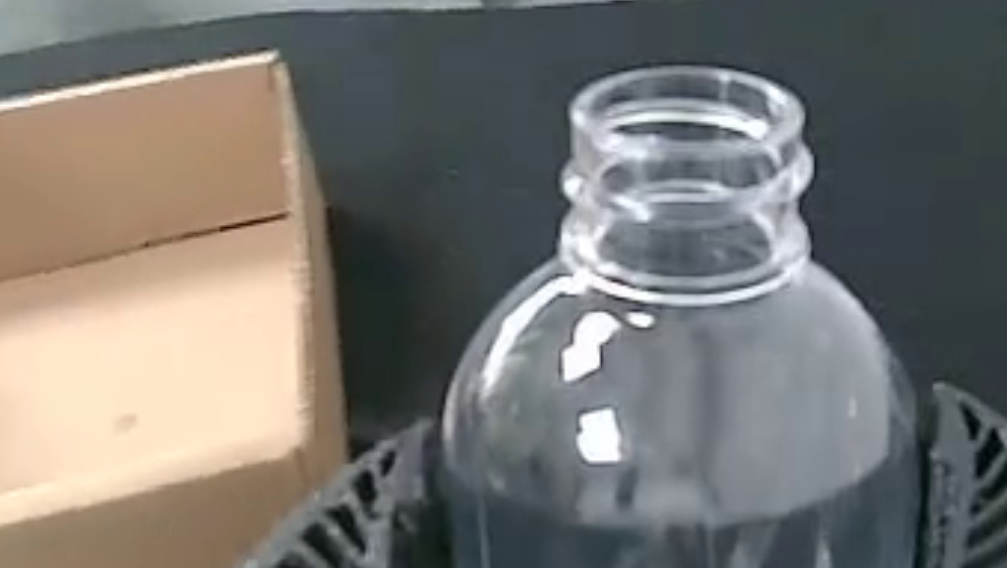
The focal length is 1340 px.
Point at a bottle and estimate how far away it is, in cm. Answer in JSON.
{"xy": [678, 465], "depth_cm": 11.0}
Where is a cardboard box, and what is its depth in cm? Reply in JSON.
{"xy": [105, 405], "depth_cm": 32.9}
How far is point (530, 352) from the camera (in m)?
0.118
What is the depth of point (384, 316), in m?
0.342
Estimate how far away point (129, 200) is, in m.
0.363
